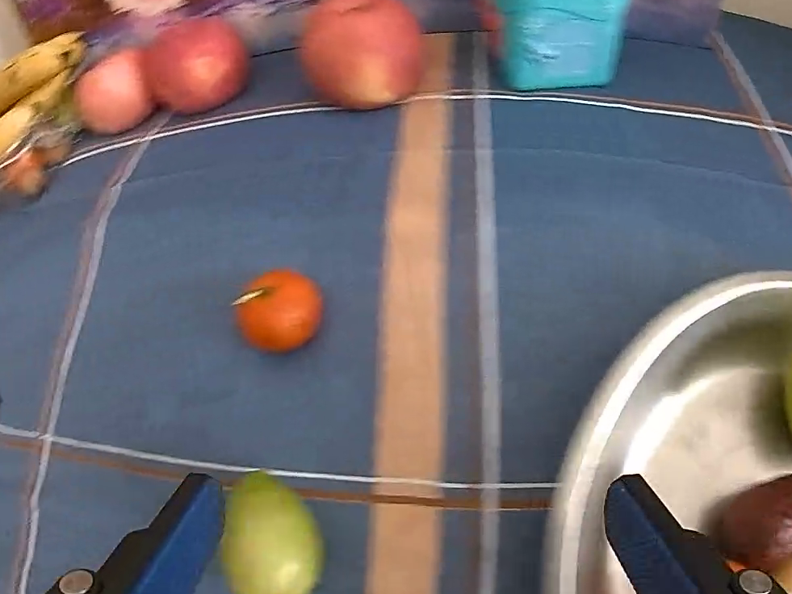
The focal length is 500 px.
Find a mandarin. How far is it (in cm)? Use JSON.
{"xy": [278, 309], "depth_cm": 20.7}
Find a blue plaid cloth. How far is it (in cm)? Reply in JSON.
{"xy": [495, 192], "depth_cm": 24.0}
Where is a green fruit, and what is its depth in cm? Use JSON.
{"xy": [273, 543], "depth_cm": 16.1}
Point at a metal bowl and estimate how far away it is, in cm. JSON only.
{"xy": [576, 515], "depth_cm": 15.3}
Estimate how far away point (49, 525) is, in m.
0.204
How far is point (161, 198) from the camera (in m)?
0.280
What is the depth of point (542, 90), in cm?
27.9
